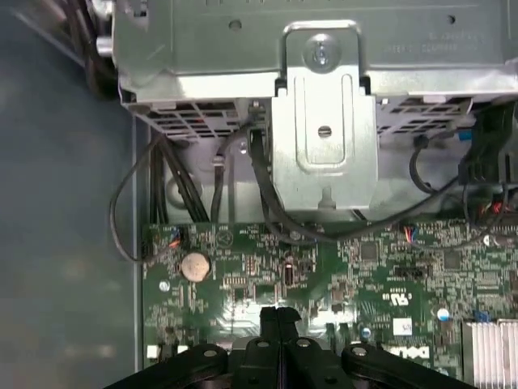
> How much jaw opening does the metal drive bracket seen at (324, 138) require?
The metal drive bracket seen at (324, 138): about 1.9 in.
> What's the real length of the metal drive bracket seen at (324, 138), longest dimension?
I'd say 3.4 in.
